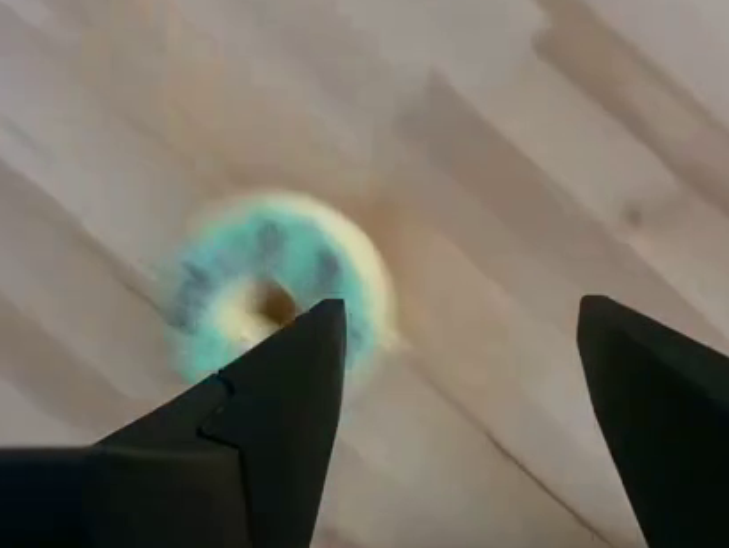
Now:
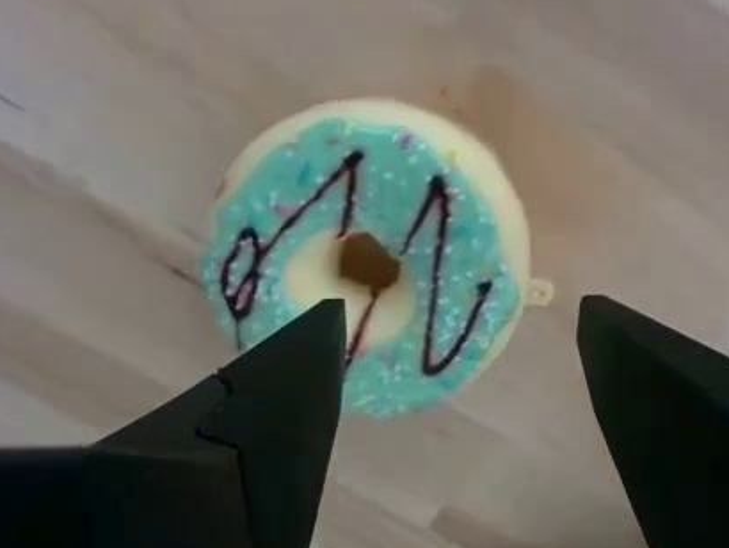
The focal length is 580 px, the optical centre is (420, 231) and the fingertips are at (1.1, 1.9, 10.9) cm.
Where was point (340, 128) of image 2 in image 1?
[271, 210]
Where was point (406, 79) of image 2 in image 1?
[326, 182]
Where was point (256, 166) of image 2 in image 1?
[208, 225]
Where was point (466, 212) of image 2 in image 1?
[348, 277]
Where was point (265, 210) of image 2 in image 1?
[209, 257]
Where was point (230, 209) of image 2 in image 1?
[184, 252]
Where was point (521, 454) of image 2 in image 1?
[383, 480]
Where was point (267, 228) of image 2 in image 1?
[209, 270]
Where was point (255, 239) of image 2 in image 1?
[200, 276]
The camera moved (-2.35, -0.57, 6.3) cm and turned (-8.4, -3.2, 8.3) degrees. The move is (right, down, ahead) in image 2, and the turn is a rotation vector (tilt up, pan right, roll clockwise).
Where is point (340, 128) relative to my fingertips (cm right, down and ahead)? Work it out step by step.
In image 1: (271, 210)
Lens distortion: small
With the camera's turn undone = (271, 210) rotated by (8.4, 3.2, -8.3) degrees = (296, 144)
Parallax in x = 296 - 340 = -44 px
Pixels from centre = 296 - 420 = -124 px
Depth = (focal length * move right - pixels from centre * move ahead) / parallax = (580 * (-2.35) - (-124) * 6.3) / (-44) = (-1363 - (-781.2)) / (-44) = -581.8 / (-44) = 13.2 cm
Right of the camera = (x - centre x) * depth / focal length = (340 - 420) * 13.2 / 580 = -1.8 cm
Down from the camera = (y - centre y) * depth / focal length = (128 - 231) * 13.2 / 580 = -2.3 cm
Offset = (right, down, depth) - fingertips = (-1.8, -2.3, 13.2) - (1.1, 1.9, 10.9) = (-2.9, -4.2, 2.3) cm
If I closed now, would that point be between the fingertips? no
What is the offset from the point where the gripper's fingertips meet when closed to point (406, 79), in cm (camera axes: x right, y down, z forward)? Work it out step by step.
In image 1: (326, 182)
Lens distortion: small
With the camera's turn undone = (326, 182) rotated by (8.4, 3.2, -8.3) degrees = (345, 108)
Parallax in x = 345 - 406 = -61 px
Pixels from centre = 345 - 420 = -75 px
Depth = (focal length * move right - pixels from centre * move ahead) / parallax = (580 * (-2.35) - (-75) * 6.3) / (-61) = (-1363 - (-472.5)) / (-61) = -890.5 / (-61) = 14.6 cm
Right of the camera = (x - centre x) * depth / focal length = (406 - 420) * 14.6 / 580 = -0.4 cm
Down from the camera = (y - centre y) * depth / focal length = (79 - 231) * 14.6 / 580 = -3.8 cm
Offset = (right, down, depth) - fingertips = (-0.4, -3.8, 14.6) - (1.1, 1.9, 10.9) = (-1.5, -5.7, 3.7) cm
If I closed now, would that point be between the fingertips? no
